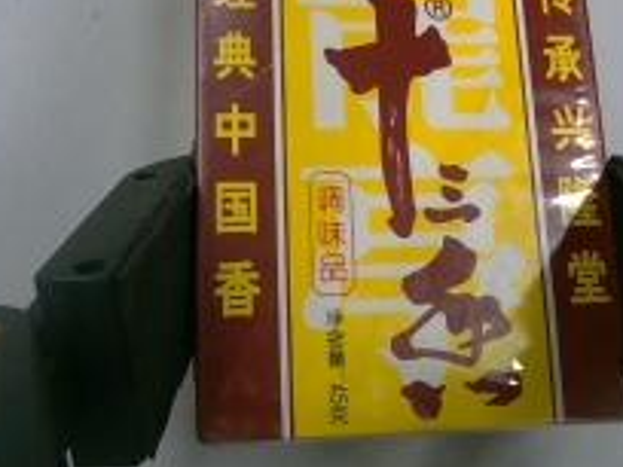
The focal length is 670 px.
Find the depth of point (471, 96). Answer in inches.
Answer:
roughly 3.5 inches
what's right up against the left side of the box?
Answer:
a dark gripper finger
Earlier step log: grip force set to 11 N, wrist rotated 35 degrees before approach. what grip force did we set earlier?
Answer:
11 N
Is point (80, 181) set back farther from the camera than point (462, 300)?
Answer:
yep
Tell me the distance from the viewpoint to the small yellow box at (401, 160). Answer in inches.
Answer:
roughly 3.4 inches
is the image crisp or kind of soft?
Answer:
soft and a bit blurry
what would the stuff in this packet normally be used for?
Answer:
seasoning food
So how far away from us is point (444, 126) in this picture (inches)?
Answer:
roughly 3.5 inches
